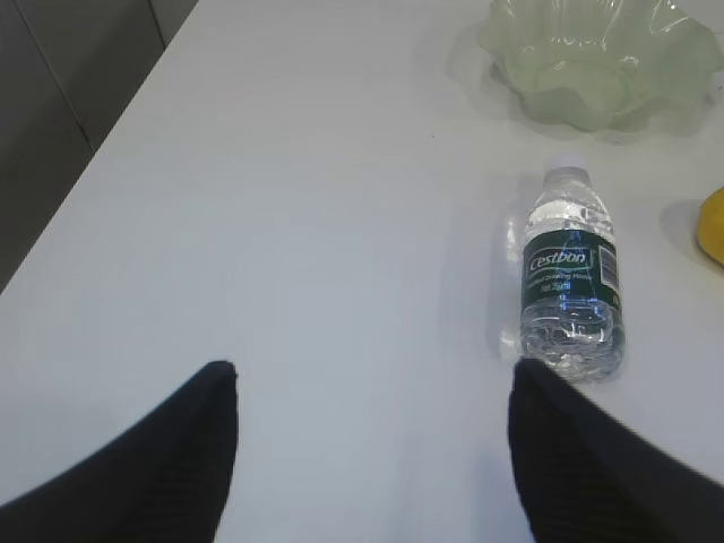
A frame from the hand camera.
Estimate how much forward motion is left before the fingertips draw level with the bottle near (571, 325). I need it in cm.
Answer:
About 19.1 centimeters.
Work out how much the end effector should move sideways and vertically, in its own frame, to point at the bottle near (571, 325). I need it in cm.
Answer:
Right: 12.0 centimeters, down: 8.4 centimeters.
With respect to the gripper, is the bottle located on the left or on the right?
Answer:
Right.
